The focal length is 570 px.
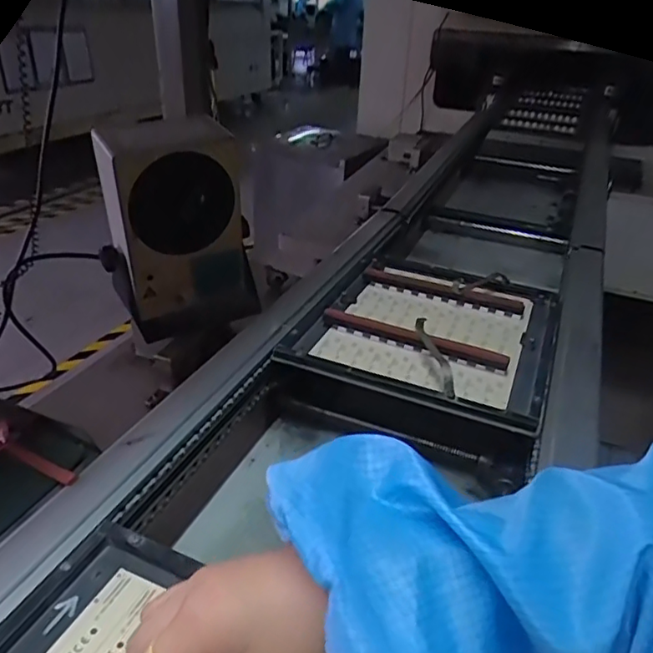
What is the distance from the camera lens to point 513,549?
27.7 centimetres

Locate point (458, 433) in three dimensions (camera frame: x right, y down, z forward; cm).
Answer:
(13.1, 10.7, 56.5)

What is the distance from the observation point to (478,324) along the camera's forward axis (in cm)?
67.3

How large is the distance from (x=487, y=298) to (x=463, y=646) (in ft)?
1.58

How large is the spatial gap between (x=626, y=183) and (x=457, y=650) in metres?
1.37

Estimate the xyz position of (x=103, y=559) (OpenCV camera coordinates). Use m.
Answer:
(-0.151, 0.157, 0.382)

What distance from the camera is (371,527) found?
0.944 ft

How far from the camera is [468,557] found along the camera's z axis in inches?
11.23

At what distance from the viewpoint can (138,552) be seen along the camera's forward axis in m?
0.38

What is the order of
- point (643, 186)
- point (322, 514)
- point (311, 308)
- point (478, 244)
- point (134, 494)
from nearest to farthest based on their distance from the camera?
point (322, 514) < point (134, 494) < point (311, 308) < point (478, 244) < point (643, 186)

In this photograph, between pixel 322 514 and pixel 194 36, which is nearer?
pixel 322 514

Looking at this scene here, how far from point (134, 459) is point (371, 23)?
1.57 m

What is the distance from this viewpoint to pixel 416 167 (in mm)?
1378

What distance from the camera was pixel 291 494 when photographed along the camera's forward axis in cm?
27.9

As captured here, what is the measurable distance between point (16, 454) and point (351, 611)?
13.22 inches

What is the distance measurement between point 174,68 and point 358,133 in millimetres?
1555

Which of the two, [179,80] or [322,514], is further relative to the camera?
[179,80]

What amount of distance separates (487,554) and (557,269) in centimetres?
90.3

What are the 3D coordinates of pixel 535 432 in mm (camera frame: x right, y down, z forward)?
(191, 96, 517)

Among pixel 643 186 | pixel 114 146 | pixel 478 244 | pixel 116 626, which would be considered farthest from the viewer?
pixel 643 186

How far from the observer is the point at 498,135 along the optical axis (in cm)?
139.9

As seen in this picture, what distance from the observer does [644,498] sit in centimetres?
29.1

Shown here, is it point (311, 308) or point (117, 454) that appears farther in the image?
point (311, 308)
